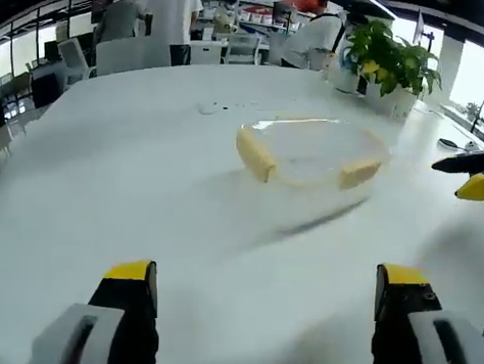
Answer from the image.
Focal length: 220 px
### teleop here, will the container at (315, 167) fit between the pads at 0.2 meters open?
yes

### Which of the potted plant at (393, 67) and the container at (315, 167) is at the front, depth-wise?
The closer one is the container.

